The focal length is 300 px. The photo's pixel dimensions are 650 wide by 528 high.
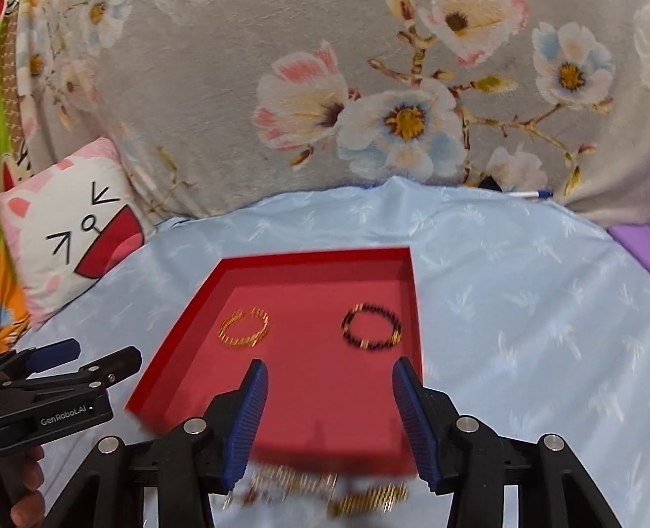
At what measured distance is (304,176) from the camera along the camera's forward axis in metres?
0.573

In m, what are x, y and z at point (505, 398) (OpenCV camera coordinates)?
(0.154, 0.111, 0.210)

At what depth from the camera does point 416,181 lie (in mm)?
534

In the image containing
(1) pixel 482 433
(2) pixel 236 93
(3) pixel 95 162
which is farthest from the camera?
(3) pixel 95 162

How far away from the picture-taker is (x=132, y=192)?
0.638 metres

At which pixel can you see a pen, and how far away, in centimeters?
[531,194], 46.8 centimeters

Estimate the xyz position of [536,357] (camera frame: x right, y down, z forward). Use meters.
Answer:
(0.205, 0.085, 0.234)

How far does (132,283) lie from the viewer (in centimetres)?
48.6

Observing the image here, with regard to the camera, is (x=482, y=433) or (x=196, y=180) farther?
(x=196, y=180)

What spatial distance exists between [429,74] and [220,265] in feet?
1.374

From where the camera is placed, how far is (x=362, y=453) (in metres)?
0.194

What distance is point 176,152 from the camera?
0.555m

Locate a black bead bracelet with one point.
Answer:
[371, 327]

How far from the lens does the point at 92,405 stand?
105mm

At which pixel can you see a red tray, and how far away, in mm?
[180, 335], 296 mm

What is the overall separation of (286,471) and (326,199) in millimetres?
456

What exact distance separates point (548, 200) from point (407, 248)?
336mm

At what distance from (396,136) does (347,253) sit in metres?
0.254

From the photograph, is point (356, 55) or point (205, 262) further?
point (205, 262)

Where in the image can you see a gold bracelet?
(245,328)

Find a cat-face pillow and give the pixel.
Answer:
[66,226]

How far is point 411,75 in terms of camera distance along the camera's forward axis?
393 millimetres
